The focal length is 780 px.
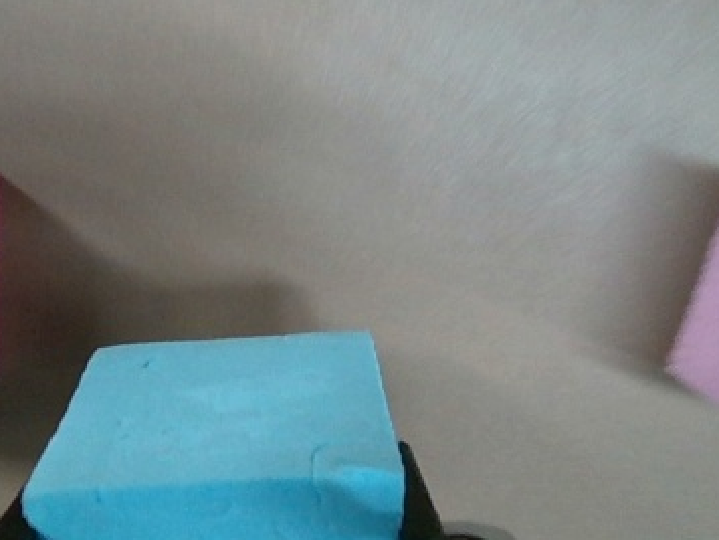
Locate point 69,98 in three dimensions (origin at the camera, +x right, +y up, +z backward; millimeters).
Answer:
(-77, 46, -200)

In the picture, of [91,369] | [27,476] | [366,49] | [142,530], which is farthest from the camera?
[27,476]

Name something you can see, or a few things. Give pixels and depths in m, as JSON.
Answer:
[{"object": "small light blue foam cube", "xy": [221, 512], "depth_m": 0.118}]

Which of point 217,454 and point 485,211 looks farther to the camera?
point 485,211

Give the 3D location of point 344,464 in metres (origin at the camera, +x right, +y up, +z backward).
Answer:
(-0.003, -0.029, -0.121)

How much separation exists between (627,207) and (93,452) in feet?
0.504

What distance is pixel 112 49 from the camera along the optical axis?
0.648 ft

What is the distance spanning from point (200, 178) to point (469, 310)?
0.268 ft

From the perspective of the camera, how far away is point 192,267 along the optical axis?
21.3 centimetres

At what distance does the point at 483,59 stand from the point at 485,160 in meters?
0.027

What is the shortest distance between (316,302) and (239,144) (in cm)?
4.8

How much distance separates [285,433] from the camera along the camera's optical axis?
0.129 m

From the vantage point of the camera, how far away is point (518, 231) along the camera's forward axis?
0.217 meters

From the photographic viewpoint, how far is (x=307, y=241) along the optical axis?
0.700 feet

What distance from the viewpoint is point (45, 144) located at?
0.202m

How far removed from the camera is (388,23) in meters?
0.201

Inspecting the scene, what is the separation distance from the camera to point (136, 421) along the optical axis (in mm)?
135

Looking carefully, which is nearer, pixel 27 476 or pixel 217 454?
pixel 217 454
